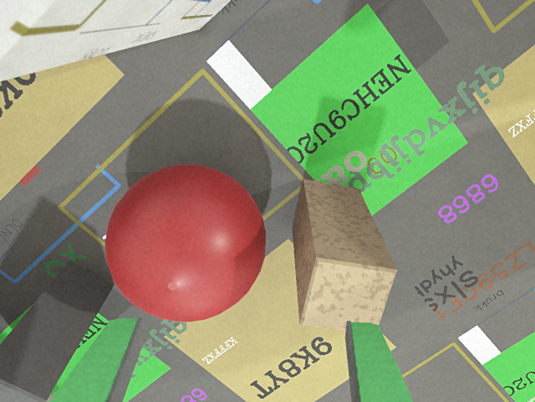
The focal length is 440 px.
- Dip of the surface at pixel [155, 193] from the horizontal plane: 63°
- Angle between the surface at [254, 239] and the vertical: 25°
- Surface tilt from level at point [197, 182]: 76°
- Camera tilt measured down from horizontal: 67°
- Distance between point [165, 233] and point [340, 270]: 0.054 m
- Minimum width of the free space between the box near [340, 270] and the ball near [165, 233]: 0.012 m
